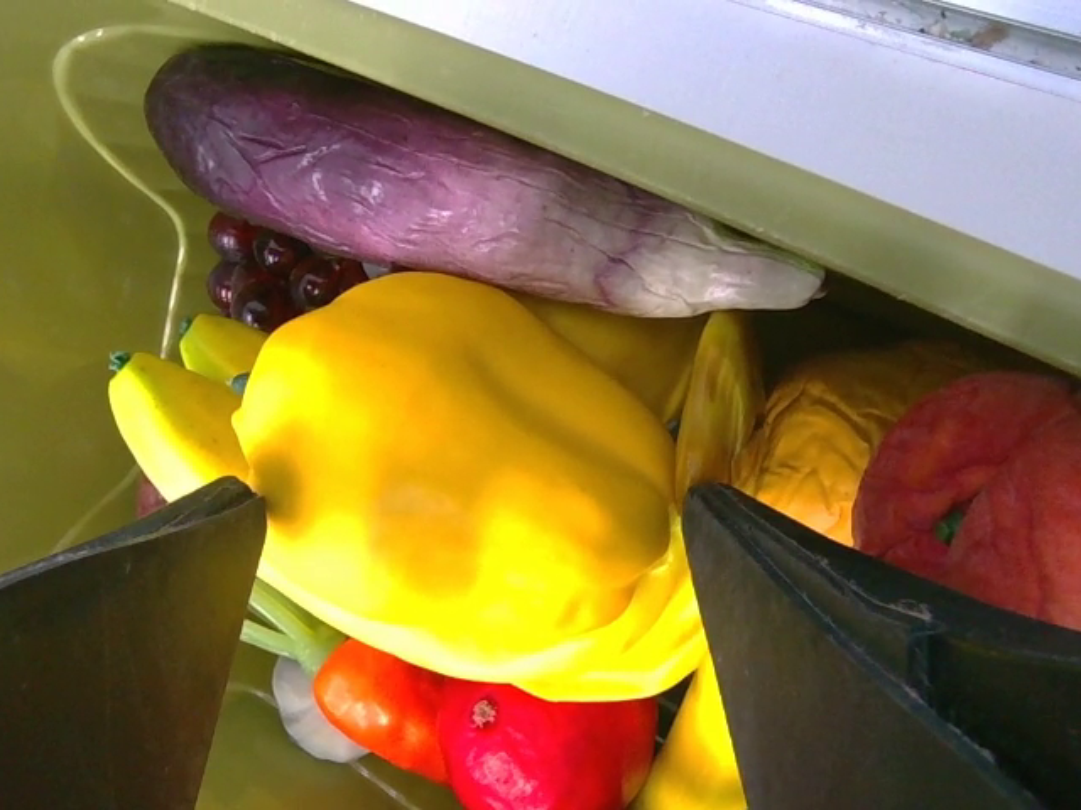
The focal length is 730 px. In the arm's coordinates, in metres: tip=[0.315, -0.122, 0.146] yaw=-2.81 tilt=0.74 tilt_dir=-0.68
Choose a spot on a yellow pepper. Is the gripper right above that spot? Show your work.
Yellow pepper: at (450, 458)
Where the gripper would land: (471, 491)
Offset right in the picture ≈ 0.002 m
Offset up in the picture ≈ 0.012 m
Picture right, in the arm's axes = (cos(yaw), sin(yaw)) = (cos(-2.81), sin(-2.81)) = (-0.946, -0.326)
Picture up, in the arm's axes = (-sin(yaw), cos(yaw)) = (0.326, -0.946)
Move = offset right × picture right + offset up × picture up = 0.002 × (-0.946, -0.326) + 0.012 × (0.326, -0.946) = (0.002, -0.012) m
Goal = tip + move = (0.315, -0.122) + (0.002, -0.012) = (0.317, -0.134) m
Distance to move = √(0.002² + (-0.012)²) = 0.012 m
Lined up (within 0.02 m)? 0.012 < 0.02, so yes
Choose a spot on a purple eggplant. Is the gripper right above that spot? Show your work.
Purple eggplant: at (450, 188)
Where the gripper would land: (471, 491)
Offset right in the picture ≈ -0.015 m
Offset up in the picture ≈ 0.060 m
Picture right, in the arm's axes = (cos(yaw), sin(yaw)) = (cos(-2.81), sin(-2.81)) = (-0.946, -0.326)
Picture up, in the arm's axes = (-sin(yaw), cos(yaw)) = (0.326, -0.946)
Move = offset right × picture right + offset up × picture up = -0.015 × (-0.946, -0.326) + 0.060 × (0.326, -0.946) = (0.034, -0.052) m
Goal = tip + move = (0.315, -0.122) + (0.034, -0.052) = (0.349, -0.174) m
Distance to move = √(0.034² + (-0.052)²) = 0.062 m
Lined up (within 0.02 m)? 0.062 ≥ 0.02, so no
